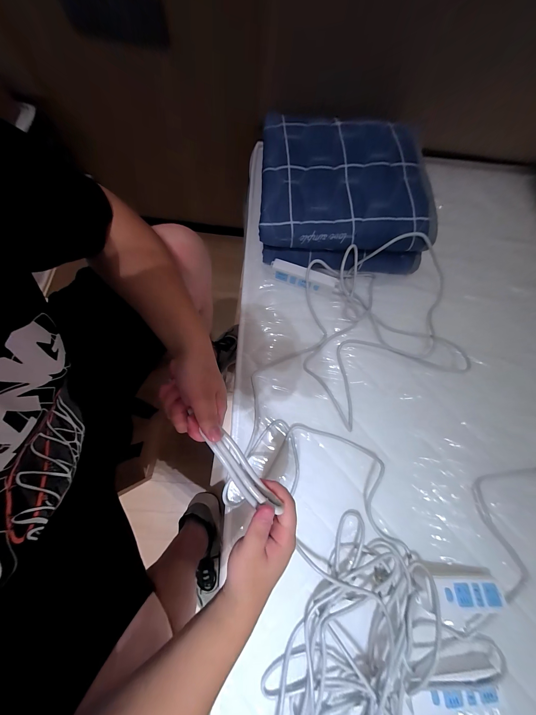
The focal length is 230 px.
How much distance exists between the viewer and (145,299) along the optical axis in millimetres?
289

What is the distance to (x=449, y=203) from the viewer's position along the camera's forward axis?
0.719 metres

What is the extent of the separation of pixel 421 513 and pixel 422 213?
2.218 feet

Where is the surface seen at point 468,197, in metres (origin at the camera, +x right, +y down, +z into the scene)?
(0.627, -0.499, 0.731)

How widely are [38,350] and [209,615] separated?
313mm

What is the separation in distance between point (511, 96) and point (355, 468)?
40.24 inches

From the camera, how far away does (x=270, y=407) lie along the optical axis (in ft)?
1.829

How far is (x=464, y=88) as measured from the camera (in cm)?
57.4

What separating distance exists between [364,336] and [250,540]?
50.5 cm

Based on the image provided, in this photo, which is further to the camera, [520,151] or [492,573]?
[520,151]

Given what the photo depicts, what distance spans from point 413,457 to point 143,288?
632mm

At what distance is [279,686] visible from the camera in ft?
1.368

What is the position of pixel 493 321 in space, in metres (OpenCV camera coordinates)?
(0.592, -0.096, 0.613)

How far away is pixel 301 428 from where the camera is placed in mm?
547

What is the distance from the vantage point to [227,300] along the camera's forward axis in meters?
1.142

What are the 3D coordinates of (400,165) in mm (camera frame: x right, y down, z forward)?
(312, -452, 551)

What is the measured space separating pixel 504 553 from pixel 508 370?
40.1cm

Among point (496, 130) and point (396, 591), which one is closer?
point (396, 591)

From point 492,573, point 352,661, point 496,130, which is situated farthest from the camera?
point 496,130

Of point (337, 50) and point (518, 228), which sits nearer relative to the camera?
point (337, 50)

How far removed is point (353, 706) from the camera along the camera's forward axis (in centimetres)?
41.0

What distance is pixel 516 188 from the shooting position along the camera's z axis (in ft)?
2.407

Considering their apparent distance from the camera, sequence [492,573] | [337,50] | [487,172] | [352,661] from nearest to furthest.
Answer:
[337,50] → [352,661] → [492,573] → [487,172]
